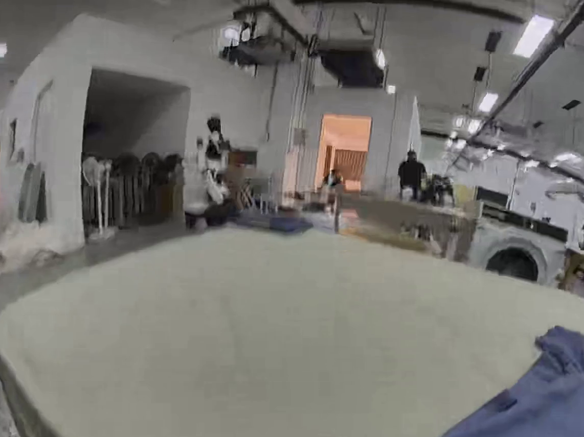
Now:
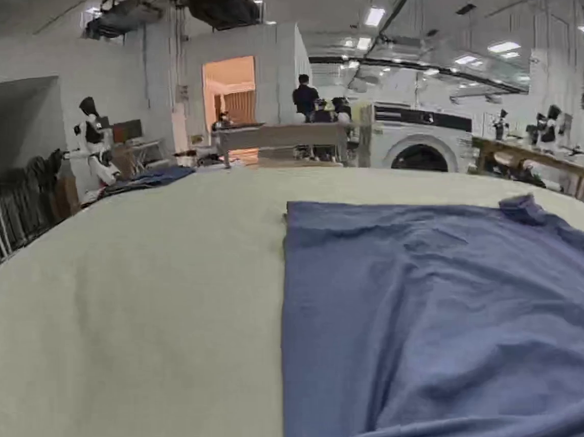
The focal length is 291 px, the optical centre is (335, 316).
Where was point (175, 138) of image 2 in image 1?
[285, 177]
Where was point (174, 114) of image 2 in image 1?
[288, 154]
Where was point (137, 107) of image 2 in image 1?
[257, 138]
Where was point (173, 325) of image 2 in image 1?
[338, 401]
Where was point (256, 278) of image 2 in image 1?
[401, 376]
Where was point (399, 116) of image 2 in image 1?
[502, 217]
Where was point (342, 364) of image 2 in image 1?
out of view
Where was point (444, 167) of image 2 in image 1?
[535, 274]
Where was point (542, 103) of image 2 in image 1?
out of view
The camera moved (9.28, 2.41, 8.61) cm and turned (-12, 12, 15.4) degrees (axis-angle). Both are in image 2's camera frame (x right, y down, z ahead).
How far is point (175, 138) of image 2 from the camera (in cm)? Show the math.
Same point in image 1: (285, 177)
Lens distortion: too large to triangulate
Estimated depth ≈ 442.8 cm
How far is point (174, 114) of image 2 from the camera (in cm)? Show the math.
Same point in image 1: (288, 154)
Lens distortion: too large to triangulate
Estimated depth ≈ 418.0 cm
